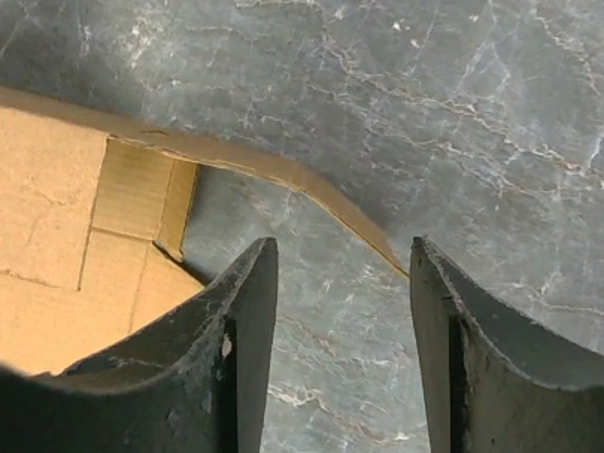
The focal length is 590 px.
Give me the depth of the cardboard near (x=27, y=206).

approximately 169 mm

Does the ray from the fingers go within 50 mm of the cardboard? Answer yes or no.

no

